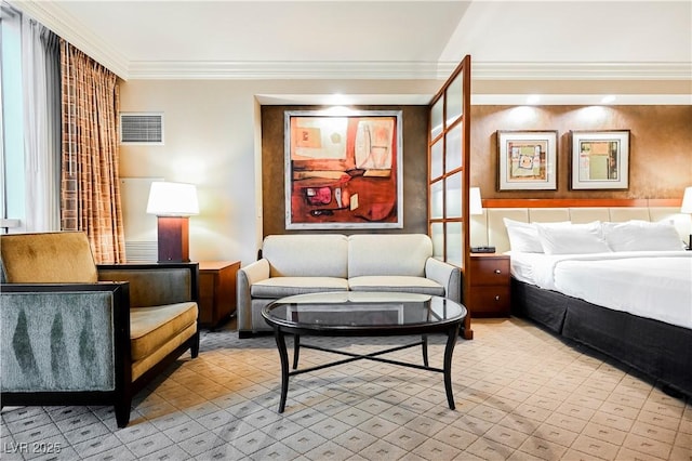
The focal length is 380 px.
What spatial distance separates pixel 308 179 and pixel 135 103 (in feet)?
6.30

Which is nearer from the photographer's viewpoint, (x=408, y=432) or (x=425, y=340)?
(x=408, y=432)

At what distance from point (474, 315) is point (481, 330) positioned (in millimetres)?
436

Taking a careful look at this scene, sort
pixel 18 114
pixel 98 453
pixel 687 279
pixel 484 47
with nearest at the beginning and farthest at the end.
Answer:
pixel 98 453
pixel 687 279
pixel 18 114
pixel 484 47

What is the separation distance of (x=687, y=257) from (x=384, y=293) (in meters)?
2.70

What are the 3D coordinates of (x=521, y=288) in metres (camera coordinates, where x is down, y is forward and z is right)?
(0.58, 3.83, 1.76)

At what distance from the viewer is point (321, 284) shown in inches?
130

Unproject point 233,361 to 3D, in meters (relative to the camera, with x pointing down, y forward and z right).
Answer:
(0.92, 2.68, -0.79)

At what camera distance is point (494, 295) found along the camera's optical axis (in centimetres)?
385

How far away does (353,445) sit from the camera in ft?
5.37

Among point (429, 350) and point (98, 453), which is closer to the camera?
point (98, 453)

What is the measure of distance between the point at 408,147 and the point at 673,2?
2423mm

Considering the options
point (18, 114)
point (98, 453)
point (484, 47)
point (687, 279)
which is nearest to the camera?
point (98, 453)

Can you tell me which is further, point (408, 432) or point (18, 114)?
point (18, 114)

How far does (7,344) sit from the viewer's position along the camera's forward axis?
177 centimetres

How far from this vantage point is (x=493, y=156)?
4473mm

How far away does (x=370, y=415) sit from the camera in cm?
190

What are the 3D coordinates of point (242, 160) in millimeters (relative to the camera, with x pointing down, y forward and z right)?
(-724, 3971, -1072)

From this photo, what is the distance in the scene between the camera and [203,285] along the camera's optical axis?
11.2 ft

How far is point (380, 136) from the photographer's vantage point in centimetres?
426

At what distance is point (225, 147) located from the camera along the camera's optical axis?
3965mm

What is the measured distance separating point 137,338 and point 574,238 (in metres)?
3.85

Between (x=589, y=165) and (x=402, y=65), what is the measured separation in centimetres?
250
